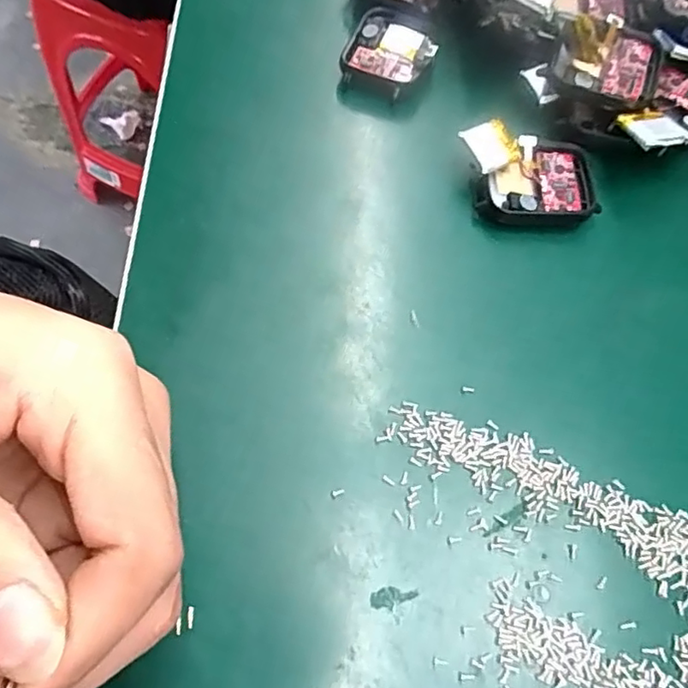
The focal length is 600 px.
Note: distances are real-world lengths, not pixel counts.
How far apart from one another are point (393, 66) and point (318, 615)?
228mm

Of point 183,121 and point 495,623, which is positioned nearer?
point 495,623

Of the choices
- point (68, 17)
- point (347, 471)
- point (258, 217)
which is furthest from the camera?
point (68, 17)

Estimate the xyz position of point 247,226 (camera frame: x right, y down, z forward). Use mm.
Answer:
(-39, -47, 243)

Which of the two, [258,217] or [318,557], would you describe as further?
[258,217]

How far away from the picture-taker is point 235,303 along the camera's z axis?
227 mm

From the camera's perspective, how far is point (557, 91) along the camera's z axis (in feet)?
0.845

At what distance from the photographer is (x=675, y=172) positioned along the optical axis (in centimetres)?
26.4

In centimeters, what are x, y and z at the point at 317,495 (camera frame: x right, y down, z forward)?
(-0.9, 5.0, 19.7)

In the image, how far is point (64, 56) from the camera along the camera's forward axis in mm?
830

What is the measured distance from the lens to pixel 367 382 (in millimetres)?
215

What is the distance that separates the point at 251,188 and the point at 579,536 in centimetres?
18.0

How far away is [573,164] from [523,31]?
62mm

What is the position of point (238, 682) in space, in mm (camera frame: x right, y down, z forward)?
(-31, 100, 173)

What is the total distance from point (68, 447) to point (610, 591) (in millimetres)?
166

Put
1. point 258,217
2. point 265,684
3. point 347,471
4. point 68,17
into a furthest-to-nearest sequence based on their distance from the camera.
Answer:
point 68,17 → point 258,217 → point 347,471 → point 265,684

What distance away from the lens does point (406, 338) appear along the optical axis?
22.6 centimetres

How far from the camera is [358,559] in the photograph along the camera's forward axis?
0.622 feet

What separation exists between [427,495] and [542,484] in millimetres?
39

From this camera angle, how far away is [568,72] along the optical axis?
0.255 metres

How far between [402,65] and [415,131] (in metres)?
0.031

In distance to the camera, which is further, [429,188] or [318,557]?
[429,188]

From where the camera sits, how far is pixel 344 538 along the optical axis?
0.192 meters
